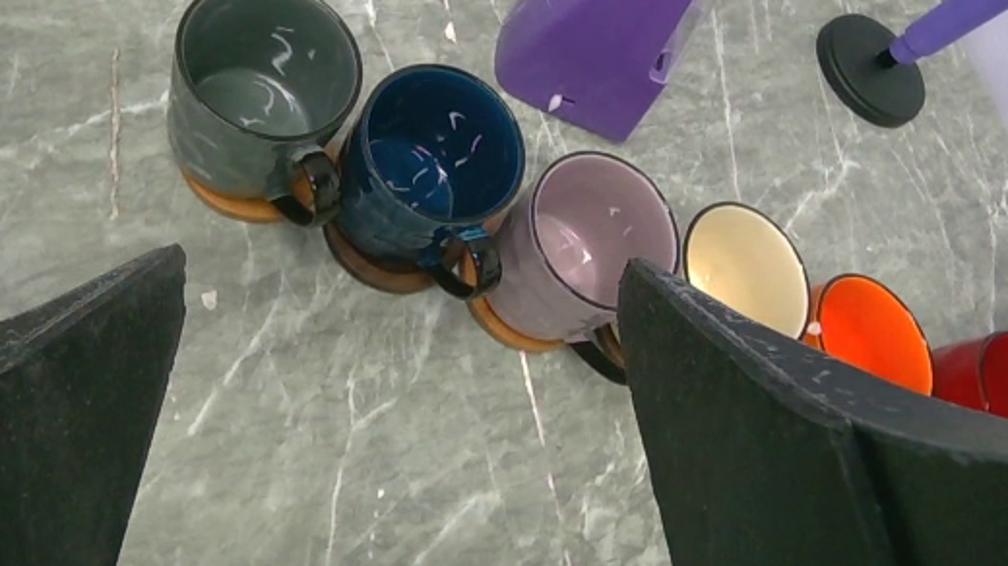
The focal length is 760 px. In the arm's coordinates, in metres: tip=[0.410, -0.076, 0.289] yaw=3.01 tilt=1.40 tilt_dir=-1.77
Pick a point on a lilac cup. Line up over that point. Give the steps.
Lilac cup: at (598, 245)
Where the gripper would land: (220, 466)
Offset right in the picture ≈ 0.197 m
Offset up in the picture ≈ 0.132 m
Picture right, in the arm's axes = (cos(yaw), sin(yaw)) = (cos(3.01), sin(3.01)) = (-0.991, 0.131)
Picture up, in the arm's axes = (-sin(yaw), cos(yaw)) = (-0.131, -0.991)
Move = offset right * picture right + offset up * picture up = 0.197 * (-0.991, 0.131) + 0.132 * (-0.131, -0.991) = (-0.213, -0.105) m
Goal = tip + move = (0.410, -0.076) + (-0.213, -0.105) = (0.197, -0.181) m
Distance to move = sqrt((-0.213)^2 + (-0.105)^2) = 0.237 m
Already lined up (within 0.02 m)? 0.237 >= 0.02, so no
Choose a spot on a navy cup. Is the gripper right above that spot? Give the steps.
Navy cup: at (437, 161)
Where the gripper would land: (220, 466)
Offset right in the picture ≈ 0.096 m
Offset up in the picture ≈ 0.171 m
Picture right, in the arm's axes = (cos(yaw), sin(yaw)) = (cos(3.01), sin(3.01)) = (-0.991, 0.131)
Picture up, in the arm's axes = (-sin(yaw), cos(yaw)) = (-0.131, -0.991)
Move = offset right * picture right + offset up * picture up = 0.096 * (-0.991, 0.131) + 0.171 * (-0.131, -0.991) = (-0.118, -0.157) m
Goal = tip + move = (0.410, -0.076) + (-0.118, -0.157) = (0.292, -0.233) m
Distance to move = sqrt((-0.118)^2 + (-0.157)^2) = 0.196 m
Lined up (within 0.02 m)? 0.196 >= 0.02, so no
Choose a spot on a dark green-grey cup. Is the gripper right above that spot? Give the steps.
Dark green-grey cup: at (262, 78)
Where the gripper would land: (220, 466)
Offset right in the picture ≈ -0.010 m (measured parallel to the ground, though from here the point appears right of the landing spot)
Offset up in the picture ≈ 0.205 m
Picture right, in the arm's axes = (cos(yaw), sin(yaw)) = (cos(3.01), sin(3.01)) = (-0.991, 0.131)
Picture up, in the arm's axes = (-sin(yaw), cos(yaw)) = (-0.131, -0.991)
Move = offset right * picture right + offset up * picture up = -0.010 * (-0.991, 0.131) + 0.205 * (-0.131, -0.991) = (-0.017, -0.204) m
Goal = tip + move = (0.410, -0.076) + (-0.017, -0.204) = (0.393, -0.280) m
Distance to move = sqrt((-0.017)^2 + (-0.204)^2) = 0.205 m
Lined up (within 0.02 m)? 0.205 >= 0.02, so no
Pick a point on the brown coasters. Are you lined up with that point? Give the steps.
Brown coasters: at (225, 204)
Where the gripper would land: (220, 466)
Offset right in the picture ≈ -0.018 m
Offset up in the picture ≈ 0.134 m
Picture right, in the arm's axes = (cos(yaw), sin(yaw)) = (cos(3.01), sin(3.01)) = (-0.991, 0.131)
Picture up, in the arm's axes = (-sin(yaw), cos(yaw)) = (-0.131, -0.991)
Move = offset right * picture right + offset up * picture up = -0.018 * (-0.991, 0.131) + 0.134 * (-0.131, -0.991) = (0.000, -0.135) m
Goal = tip + move = (0.410, -0.076) + (0.000, -0.135) = (0.410, -0.211) m
Distance to move = sqrt(0.000^2 + (-0.135)^2) = 0.135 m
Lined up (within 0.02 m)? 0.135 >= 0.02, so no
